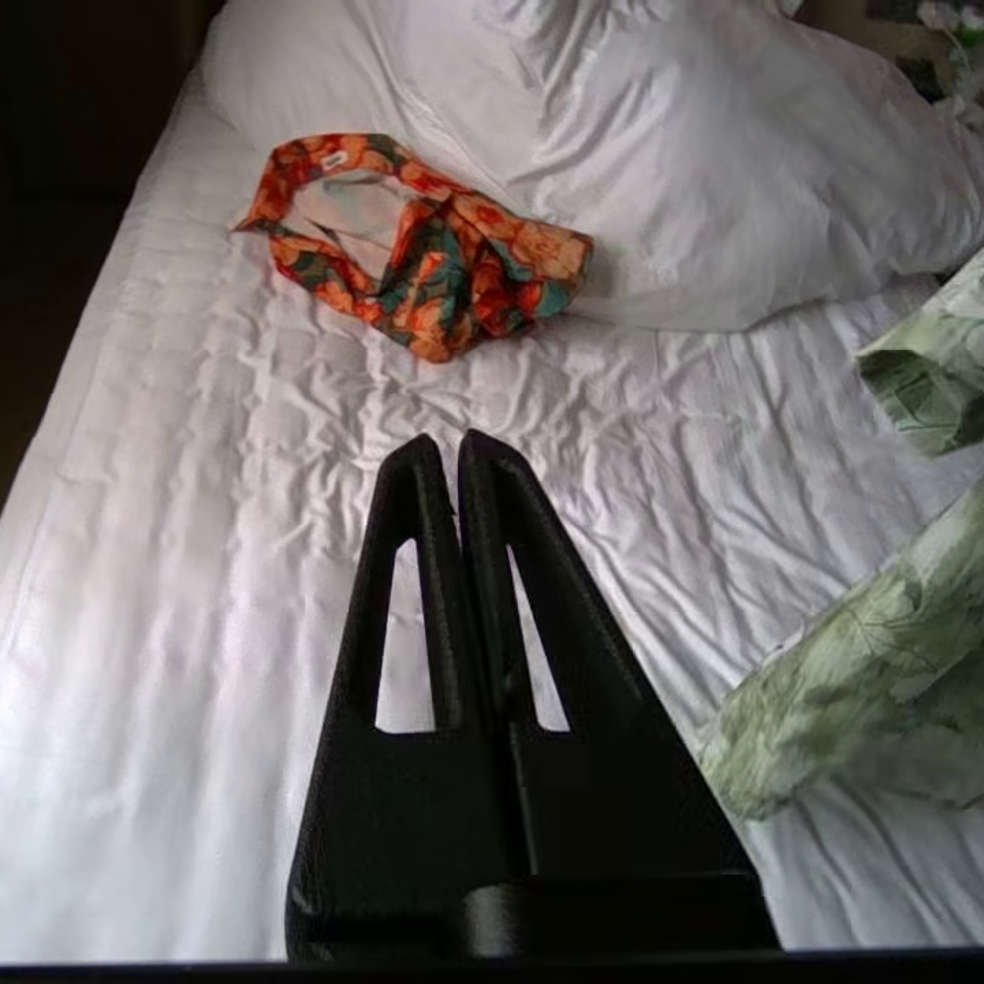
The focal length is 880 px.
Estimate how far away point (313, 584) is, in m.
0.823
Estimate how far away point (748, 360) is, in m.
1.114
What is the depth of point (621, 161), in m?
1.052
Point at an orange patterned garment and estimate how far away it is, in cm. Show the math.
Location: (398, 243)
Edge pixels: (371, 325), (446, 176)
Size in pixels = sqrt((446 - 371)**2 + (325 - 176)**2) = 167 px
Physical size ~ 20.4 cm
Distance = focal length * physical size / size in pixels = 880 * 20.4 / 167 = 107.5 cm
